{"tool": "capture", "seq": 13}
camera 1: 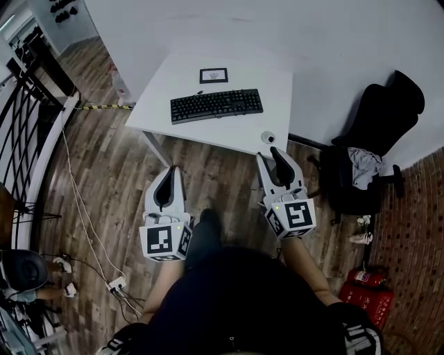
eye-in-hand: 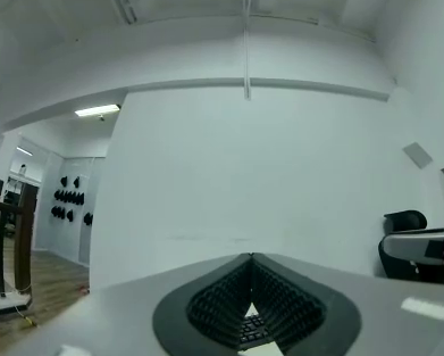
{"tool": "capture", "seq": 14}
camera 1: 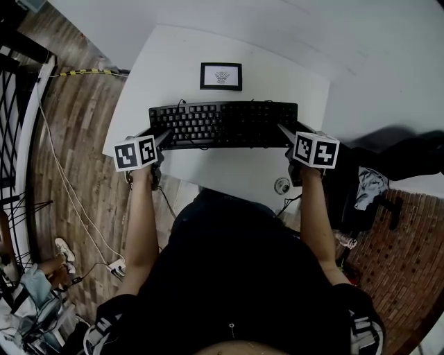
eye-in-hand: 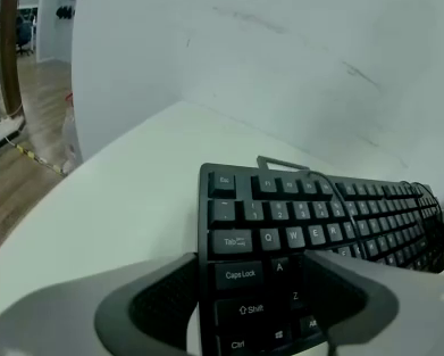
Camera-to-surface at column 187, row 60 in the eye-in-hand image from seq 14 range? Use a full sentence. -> The depth of the surface at column 187, row 60 in the eye-in-hand image from seq 14 is 44.3 cm.
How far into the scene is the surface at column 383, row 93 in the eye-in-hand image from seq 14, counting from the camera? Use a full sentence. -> The surface at column 383, row 93 in the eye-in-hand image from seq 14 sits 32.7 cm from the camera.
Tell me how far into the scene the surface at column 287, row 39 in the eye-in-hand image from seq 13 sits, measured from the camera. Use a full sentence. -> From where the picture was taken, the surface at column 287, row 39 in the eye-in-hand image from seq 13 is about 124.6 cm away.
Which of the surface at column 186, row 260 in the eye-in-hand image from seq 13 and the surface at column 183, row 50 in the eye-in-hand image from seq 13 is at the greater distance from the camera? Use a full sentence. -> Of the surface at column 186, row 260 in the eye-in-hand image from seq 13 and the surface at column 183, row 50 in the eye-in-hand image from seq 13, the one with the larger depth is the surface at column 183, row 50 in the eye-in-hand image from seq 13.
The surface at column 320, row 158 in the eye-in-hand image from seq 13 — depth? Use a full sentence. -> From the lens, the surface at column 320, row 158 in the eye-in-hand image from seq 13 is about 95.7 cm away.
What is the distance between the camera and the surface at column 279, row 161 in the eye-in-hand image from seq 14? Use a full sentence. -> The estimated depth of the surface at column 279, row 161 in the eye-in-hand image from seq 14 from the camera is 39.4 cm.
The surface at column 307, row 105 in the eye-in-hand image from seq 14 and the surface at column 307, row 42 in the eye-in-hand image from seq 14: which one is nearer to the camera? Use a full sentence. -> Of the surface at column 307, row 105 in the eye-in-hand image from seq 14 and the surface at column 307, row 42 in the eye-in-hand image from seq 14, nearest the camera position is the surface at column 307, row 42 in the eye-in-hand image from seq 14.
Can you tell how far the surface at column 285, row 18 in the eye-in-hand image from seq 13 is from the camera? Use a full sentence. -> The surface at column 285, row 18 in the eye-in-hand image from seq 13 is at a depth of 134.2 cm.
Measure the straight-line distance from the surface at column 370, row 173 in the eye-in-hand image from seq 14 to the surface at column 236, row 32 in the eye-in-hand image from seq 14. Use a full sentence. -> The surface at column 370, row 173 in the eye-in-hand image from seq 14 and the surface at column 236, row 32 in the eye-in-hand image from seq 14 sit about 64.3 cm from each other.
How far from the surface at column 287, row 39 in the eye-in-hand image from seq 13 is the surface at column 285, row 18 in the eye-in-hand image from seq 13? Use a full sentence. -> From the surface at column 285, row 18 in the eye-in-hand image from seq 13 to the surface at column 287, row 39 in the eye-in-hand image from seq 13 it is 43.6 cm.
